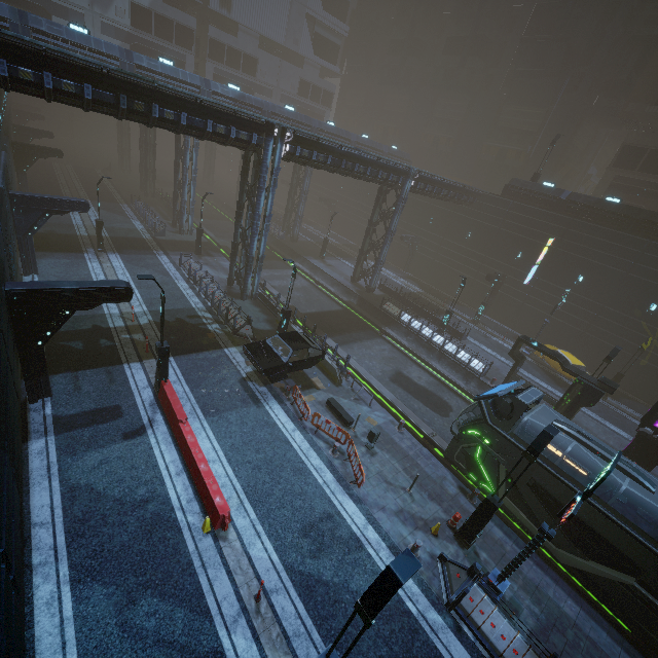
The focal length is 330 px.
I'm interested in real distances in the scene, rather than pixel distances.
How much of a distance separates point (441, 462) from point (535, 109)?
166 ft

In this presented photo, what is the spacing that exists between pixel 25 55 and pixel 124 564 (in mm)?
18612

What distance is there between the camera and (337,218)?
180 feet

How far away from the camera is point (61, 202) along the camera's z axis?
771 inches

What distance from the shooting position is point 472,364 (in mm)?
25000

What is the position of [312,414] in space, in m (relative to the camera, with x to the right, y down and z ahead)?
(-0.79, 4.01, 15.38)

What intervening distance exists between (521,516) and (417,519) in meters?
4.54

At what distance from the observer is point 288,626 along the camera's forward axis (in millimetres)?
9039

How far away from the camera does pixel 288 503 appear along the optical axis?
12.1 metres

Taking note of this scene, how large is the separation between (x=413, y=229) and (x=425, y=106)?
2876cm

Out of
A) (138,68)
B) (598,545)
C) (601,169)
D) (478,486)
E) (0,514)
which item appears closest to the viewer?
(0,514)

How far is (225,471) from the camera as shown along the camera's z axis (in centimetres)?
1254

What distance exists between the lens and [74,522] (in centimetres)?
982

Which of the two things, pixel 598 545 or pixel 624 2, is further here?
pixel 624 2

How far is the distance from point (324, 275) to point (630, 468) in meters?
29.2

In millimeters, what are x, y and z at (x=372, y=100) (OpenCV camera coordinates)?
(8641, -45239, 65062)

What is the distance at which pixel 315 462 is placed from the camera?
14.0m

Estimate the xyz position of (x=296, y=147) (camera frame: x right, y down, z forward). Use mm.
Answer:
(-2098, -11755, 21312)

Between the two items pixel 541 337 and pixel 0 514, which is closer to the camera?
pixel 0 514

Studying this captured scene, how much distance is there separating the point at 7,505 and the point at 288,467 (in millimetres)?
8624

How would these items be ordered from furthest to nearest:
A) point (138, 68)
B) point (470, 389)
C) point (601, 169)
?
point (601, 169) → point (138, 68) → point (470, 389)

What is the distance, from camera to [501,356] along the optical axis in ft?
94.5
